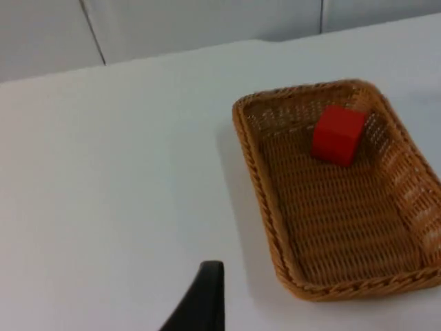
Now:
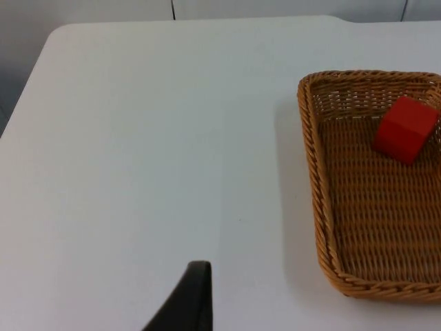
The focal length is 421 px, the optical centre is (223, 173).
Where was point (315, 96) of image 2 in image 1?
[250, 117]
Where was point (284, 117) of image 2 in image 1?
[225, 141]
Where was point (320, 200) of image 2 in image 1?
[269, 216]
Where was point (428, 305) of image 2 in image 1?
[389, 297]
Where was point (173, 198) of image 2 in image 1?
[129, 240]
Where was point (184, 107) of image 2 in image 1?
[126, 147]
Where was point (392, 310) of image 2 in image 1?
[356, 309]
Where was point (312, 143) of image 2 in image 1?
[253, 162]
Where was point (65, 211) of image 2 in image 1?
[17, 274]
